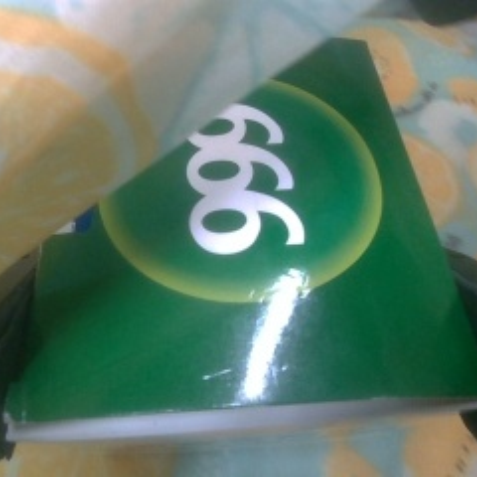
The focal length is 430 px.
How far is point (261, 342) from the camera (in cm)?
6.3
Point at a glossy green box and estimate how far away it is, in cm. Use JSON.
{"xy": [237, 299], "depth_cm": 6.7}
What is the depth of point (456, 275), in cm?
7.0
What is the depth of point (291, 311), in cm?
6.6
